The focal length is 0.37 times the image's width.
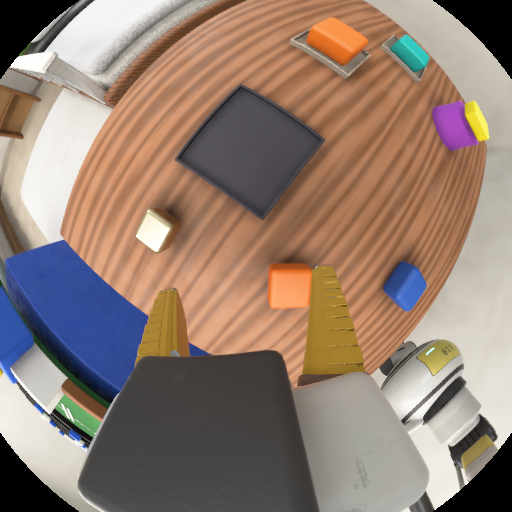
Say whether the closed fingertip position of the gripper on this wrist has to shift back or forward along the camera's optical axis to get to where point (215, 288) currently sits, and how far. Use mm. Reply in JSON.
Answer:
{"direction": "forward", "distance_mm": 68}

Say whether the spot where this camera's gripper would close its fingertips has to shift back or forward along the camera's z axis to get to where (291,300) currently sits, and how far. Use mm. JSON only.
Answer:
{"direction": "forward", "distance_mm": 44}

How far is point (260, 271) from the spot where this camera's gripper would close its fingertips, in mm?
68

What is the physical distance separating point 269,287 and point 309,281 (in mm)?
47

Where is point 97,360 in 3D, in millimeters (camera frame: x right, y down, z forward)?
(-577, 380, 431)

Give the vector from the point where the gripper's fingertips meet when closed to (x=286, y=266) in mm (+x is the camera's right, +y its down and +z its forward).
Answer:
(45, -20, 47)

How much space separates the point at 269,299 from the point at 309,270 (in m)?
0.057

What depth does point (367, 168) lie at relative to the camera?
0.202m

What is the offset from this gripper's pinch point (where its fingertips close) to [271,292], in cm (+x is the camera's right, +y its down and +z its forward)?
(2.7, 0.9, 4.3)

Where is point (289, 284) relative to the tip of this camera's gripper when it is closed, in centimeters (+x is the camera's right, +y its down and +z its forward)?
(4.7, 0.0, 3.9)

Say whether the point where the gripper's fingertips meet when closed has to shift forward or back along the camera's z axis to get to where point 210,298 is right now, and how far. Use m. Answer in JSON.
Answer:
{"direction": "forward", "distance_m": 0.072}

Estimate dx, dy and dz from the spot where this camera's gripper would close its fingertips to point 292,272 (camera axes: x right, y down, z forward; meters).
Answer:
(0.050, -0.014, 0.036)

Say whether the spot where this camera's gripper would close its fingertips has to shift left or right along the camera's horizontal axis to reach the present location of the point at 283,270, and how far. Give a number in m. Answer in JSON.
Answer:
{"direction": "right", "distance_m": 0.040}

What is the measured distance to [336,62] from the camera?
0.500 ft

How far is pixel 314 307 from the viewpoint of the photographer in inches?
3.95

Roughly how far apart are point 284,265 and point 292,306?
5.0 cm

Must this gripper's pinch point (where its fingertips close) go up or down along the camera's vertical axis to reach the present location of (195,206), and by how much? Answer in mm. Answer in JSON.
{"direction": "up", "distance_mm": 90}

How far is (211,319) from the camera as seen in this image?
246 millimetres

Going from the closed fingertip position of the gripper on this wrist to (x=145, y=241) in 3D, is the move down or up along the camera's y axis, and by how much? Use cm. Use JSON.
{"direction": "up", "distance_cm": 4.8}

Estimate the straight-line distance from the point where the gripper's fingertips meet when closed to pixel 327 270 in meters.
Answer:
0.074
